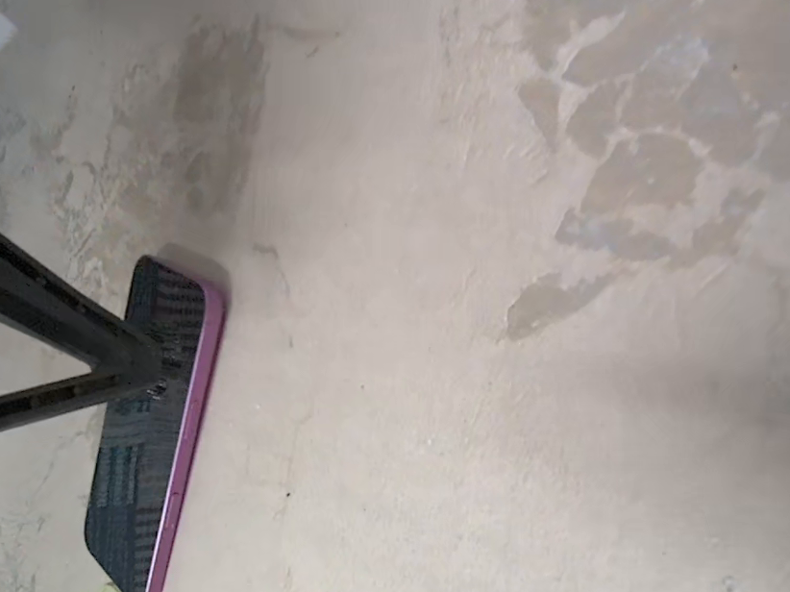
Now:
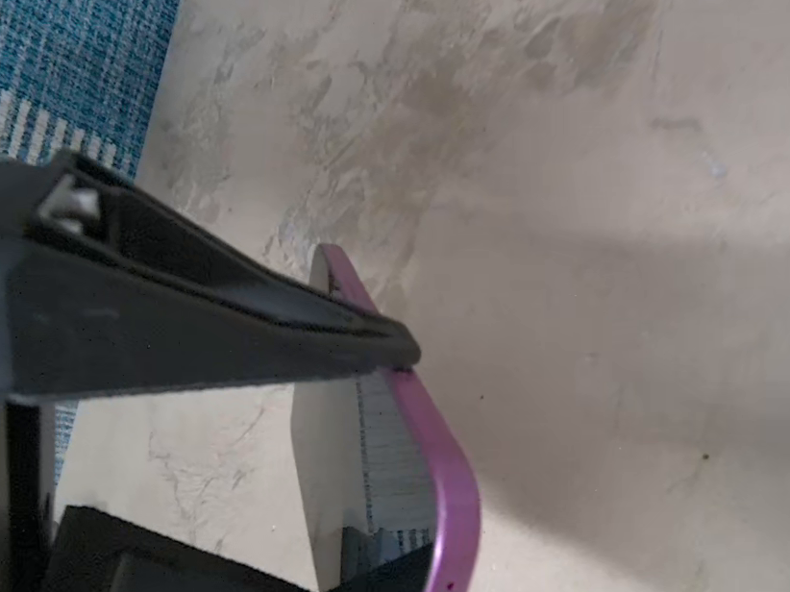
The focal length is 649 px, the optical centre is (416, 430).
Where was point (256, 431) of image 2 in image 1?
[49, 481]
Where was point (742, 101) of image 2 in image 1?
[295, 237]
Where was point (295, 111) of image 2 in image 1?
[51, 201]
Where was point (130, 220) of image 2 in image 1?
moved
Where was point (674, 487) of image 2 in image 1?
[274, 517]
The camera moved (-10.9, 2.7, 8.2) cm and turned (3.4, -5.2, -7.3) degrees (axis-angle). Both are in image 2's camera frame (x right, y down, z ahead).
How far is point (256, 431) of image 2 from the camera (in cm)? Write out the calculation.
In image 1: (49, 481)
Lens distortion: small
With the camera's turn undone = (49, 481) rotated by (-3.4, 5.2, 7.3) degrees = (116, 475)
Parallax in x = 116 − 256 = -140 px
Pixels from centre = 116 − 416 = -300 px
Depth = (focal length × move right − pixels from centre × move ahead) / parallax = (649 × (-10.9) − (-300) × 8.2) / (-140) = (-7074.1 − (-2460)) / (-140) = -4614.1 / (-140) = 33.0 cm
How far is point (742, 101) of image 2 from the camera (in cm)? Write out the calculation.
In image 1: (295, 237)
Lens distortion: small, but non-square pixels can throw off triangulation
Estimated depth ≈ 18.4 cm
